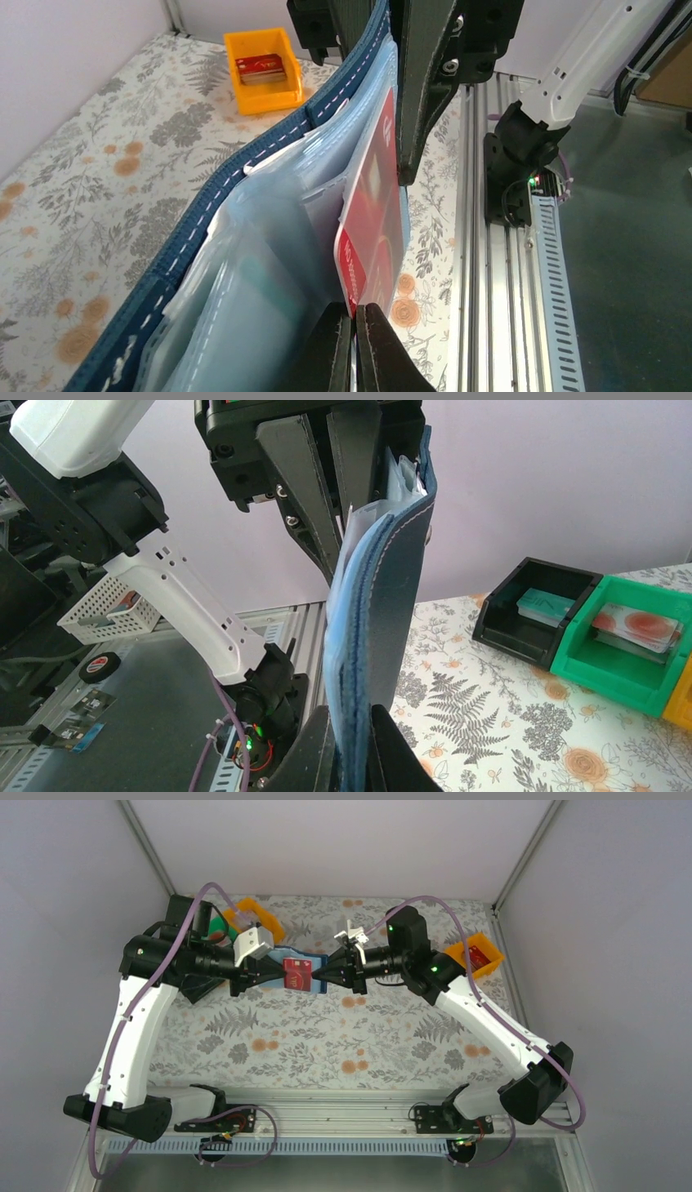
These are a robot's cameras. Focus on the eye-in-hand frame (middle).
Can you tell me which is farther away, the black bin at x=531, y=608 or the green bin at x=629, y=645?
Answer:
the black bin
20 centimeters: is the black bin at x=531, y=608 wider than that? Yes or no?
Answer:
no
The black bin at x=531, y=608 from the green bin at x=629, y=645, distance?
Answer:
around 14.3 centimeters
